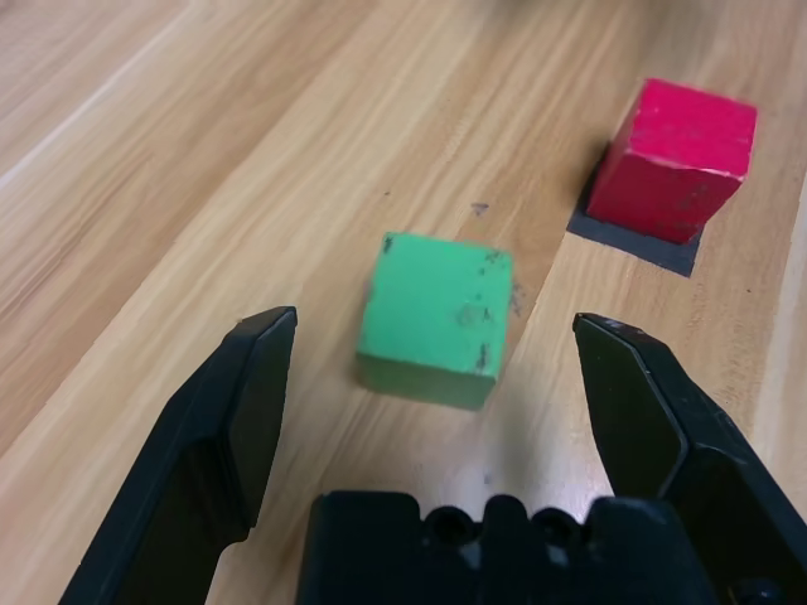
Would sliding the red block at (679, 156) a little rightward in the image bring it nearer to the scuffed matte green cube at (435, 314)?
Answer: no
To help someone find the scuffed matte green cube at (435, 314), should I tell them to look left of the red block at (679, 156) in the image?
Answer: yes
